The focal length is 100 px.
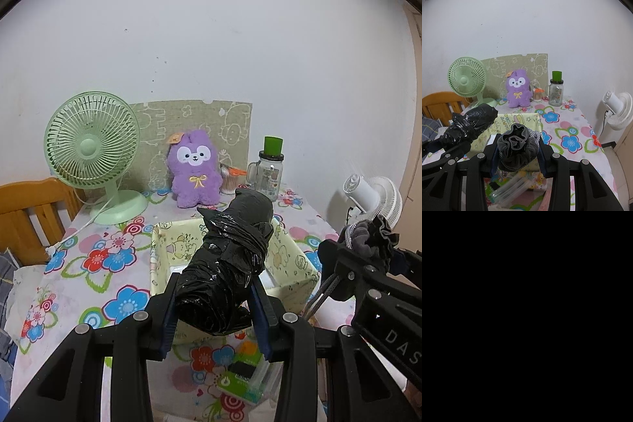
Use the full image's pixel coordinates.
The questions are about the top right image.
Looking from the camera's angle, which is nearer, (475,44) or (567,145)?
(567,145)

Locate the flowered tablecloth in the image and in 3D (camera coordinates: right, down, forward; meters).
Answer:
(567, 129), at (0.164, 0.096, 0.373)

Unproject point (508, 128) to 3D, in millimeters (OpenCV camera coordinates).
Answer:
(-65, 78, 334)

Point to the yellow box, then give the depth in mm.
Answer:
(515, 120), 321 mm

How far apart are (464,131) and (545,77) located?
0.573 meters

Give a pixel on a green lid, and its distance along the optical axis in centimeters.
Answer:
(557,76), 47.6 centimeters

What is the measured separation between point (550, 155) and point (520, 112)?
1.428 ft

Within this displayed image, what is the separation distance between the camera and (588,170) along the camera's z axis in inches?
2.01

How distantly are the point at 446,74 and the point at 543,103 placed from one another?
77.1 cm

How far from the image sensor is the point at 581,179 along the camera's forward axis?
0.048 metres

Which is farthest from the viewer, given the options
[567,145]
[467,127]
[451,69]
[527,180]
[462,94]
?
[462,94]

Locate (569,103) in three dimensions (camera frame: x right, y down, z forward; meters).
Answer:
(0.258, -0.015, 0.566)

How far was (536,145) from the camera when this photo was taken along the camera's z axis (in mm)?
86

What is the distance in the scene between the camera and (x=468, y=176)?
0.143 feet

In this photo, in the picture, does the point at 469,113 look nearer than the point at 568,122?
Yes

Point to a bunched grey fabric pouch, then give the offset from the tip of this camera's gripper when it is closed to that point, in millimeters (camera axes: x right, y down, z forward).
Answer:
[517, 146], offset (3, -10, -48)

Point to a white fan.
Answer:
(619, 110)

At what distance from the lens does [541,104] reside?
57.1cm

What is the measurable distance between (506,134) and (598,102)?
838mm

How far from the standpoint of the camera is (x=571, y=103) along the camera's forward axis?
569 millimetres

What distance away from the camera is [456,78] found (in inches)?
15.05

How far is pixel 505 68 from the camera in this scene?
0.587m
